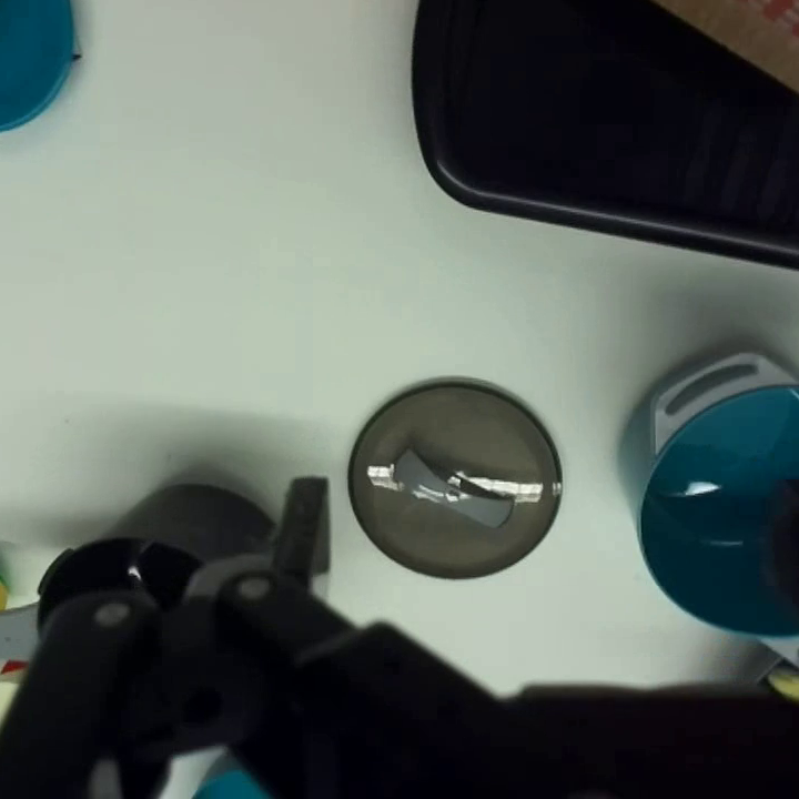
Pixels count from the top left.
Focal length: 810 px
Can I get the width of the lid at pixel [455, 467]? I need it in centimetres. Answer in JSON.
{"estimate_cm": 11.1}
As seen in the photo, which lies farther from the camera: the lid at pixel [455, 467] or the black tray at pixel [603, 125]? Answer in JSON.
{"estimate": "lid"}
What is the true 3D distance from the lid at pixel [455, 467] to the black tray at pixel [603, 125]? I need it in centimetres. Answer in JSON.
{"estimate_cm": 18.4}
